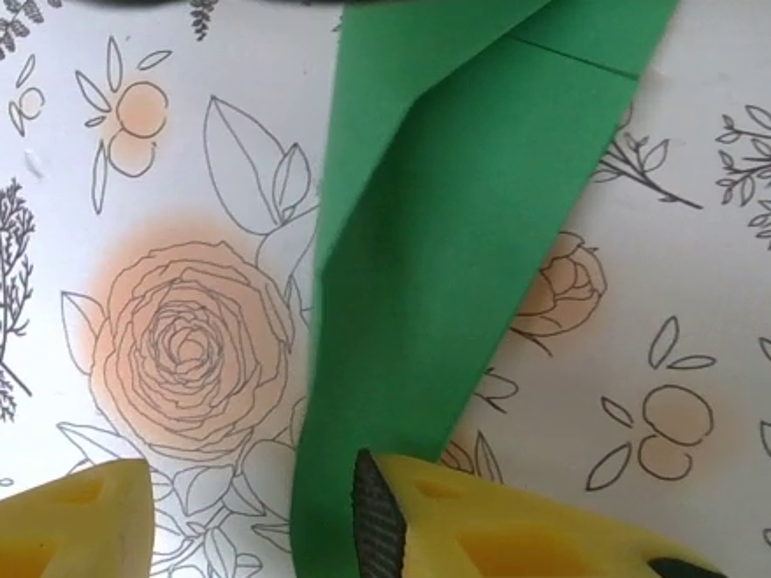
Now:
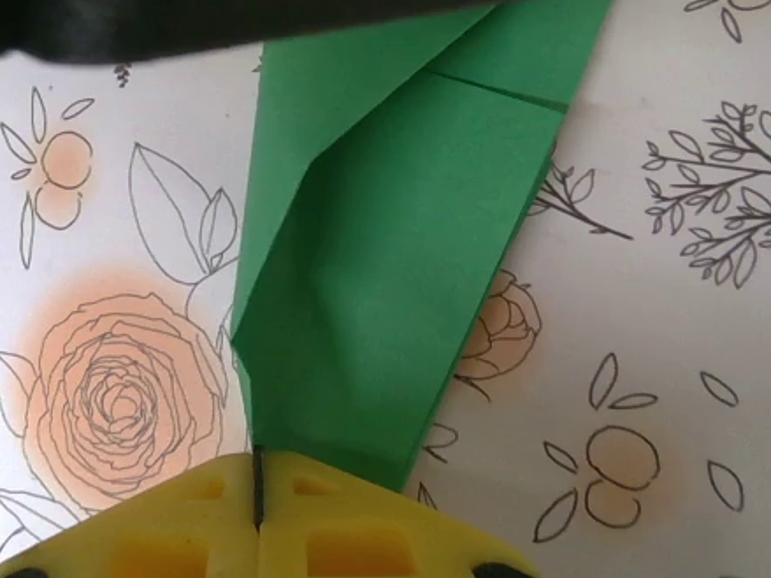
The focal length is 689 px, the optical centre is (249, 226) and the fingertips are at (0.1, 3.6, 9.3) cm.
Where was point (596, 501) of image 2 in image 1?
[648, 454]
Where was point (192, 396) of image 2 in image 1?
[259, 341]
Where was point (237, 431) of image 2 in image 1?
[301, 375]
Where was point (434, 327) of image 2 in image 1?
[502, 285]
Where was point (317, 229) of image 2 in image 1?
[391, 185]
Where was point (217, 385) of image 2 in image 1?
[283, 332]
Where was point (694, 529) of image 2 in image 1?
[742, 484]
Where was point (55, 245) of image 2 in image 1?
[127, 191]
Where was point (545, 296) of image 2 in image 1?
[611, 259]
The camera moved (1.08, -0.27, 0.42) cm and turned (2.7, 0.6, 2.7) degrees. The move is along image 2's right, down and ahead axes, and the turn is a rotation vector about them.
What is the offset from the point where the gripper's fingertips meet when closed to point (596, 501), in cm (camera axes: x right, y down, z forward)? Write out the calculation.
Same point in image 1: (648, 454)
Lens distortion: small
With the camera's turn undone = (648, 454) rotated by (-2.7, -0.6, -2.7) degrees = (656, 470)
Shift in x = 656 − 596 = 60 px
Pixels from centre = 656 − 249 = 407 px
Depth = (focal length × move right − pixels from centre × move ahead) / shift = (689 × 1.08 − 407 × 0.42) / 60 = (744.12 − 170.94) / 60 = 573.18 / 60 = 9.6 cm
Right of the camera = (x − centre x) × depth / focal length = (596 − 249) × 9.6 / 689 = 4.8 cm
Down from the camera = (y − centre y) × depth / focal length = (501 − 226) × 9.6 / 689 = 3.8 cm
Offset = (right, down, depth) − fingertips = (4.8, 3.8, 9.6) − (0.1, 3.6, 9.3) = (4.7, 0.2, 0.3) cm
Between the fingers? maybe
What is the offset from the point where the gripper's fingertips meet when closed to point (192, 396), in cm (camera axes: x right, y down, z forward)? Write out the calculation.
Same point in image 1: (259, 341)
Lens distortion: small
With the camera's turn undone = (259, 341) rotated by (-2.7, -0.6, -2.7) degrees = (258, 374)
Shift in x = 258 − 192 = 66 px
Pixels from centre = 258 − 249 = 9 px
Depth = (focal length × move right − pixels from centre × move ahead) / shift = (689 × 1.08 − 9 × 0.42) / 66 = (744.12 − 3.78) / 66 = 740.34 / 66 = 11.2 cm
Right of the camera = (x − centre x) × depth / focal length = (192 − 249) × 11.2 / 689 = -0.9 cm
Down from the camera = (y − centre y) × depth / focal length = (396 − 226) × 11.2 / 689 = 2.8 cm
Offset = (right, down, depth) − fingertips = (-0.9, 2.8, 11.2) − (0.1, 3.6, 9.3) = (-1.0, -0.8, 1.9) cm
Between the fingers? no
